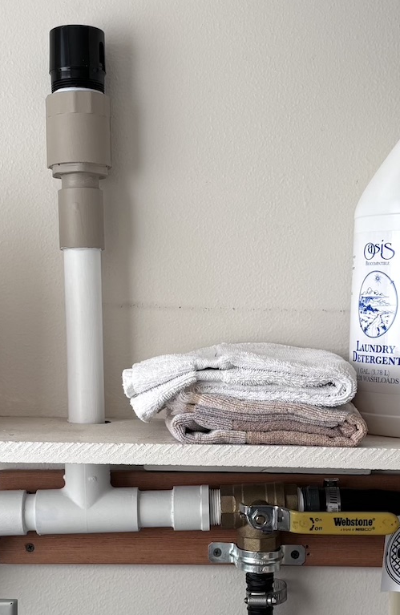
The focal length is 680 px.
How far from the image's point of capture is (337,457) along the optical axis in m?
0.73

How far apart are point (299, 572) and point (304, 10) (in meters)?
0.76

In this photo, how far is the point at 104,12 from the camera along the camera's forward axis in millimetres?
910

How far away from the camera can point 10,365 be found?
938mm

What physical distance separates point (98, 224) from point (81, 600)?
20.5 inches

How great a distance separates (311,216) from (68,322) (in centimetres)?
35

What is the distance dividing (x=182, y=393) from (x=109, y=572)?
0.35 m

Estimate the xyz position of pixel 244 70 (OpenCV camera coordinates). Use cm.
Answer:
(6, -32, 91)

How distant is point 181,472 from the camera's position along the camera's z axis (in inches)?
36.3

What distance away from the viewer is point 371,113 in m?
0.91

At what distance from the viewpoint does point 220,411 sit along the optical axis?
0.74m

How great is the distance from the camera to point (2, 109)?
3.00 feet

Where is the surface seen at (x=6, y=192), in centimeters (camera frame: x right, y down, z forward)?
(-26, -16, 92)

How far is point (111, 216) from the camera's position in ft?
3.02

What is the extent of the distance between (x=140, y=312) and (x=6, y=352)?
194 mm

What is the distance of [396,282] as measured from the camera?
2.52 feet

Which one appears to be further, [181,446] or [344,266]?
[344,266]

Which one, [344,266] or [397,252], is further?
[344,266]

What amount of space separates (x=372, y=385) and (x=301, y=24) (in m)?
0.48

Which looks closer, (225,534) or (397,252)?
(397,252)

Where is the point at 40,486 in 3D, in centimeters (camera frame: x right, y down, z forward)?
(-22, 24, 92)
